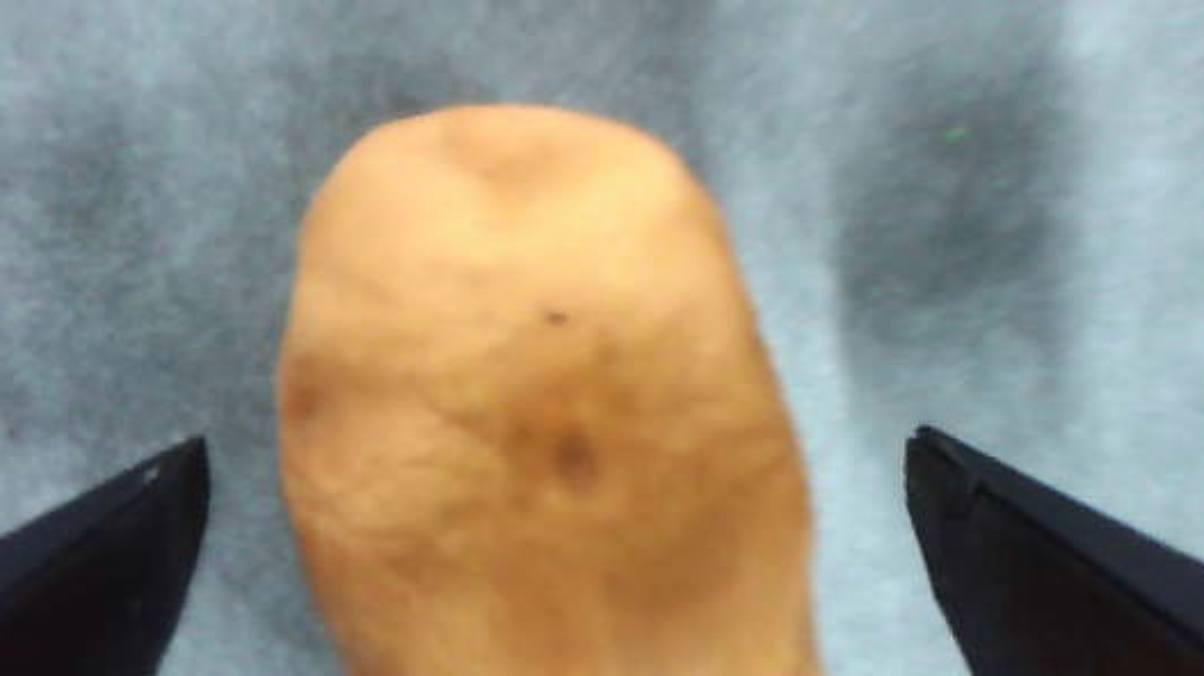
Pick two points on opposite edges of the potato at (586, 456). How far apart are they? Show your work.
Actual size ≈ 6.4 cm
Edges: (281, 478), (794, 442)
Size in pixels = √((794 - 281)² + (478 - 442)²) = 514 px
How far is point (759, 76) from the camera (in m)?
0.166
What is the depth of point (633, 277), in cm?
12.1
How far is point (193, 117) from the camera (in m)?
0.159
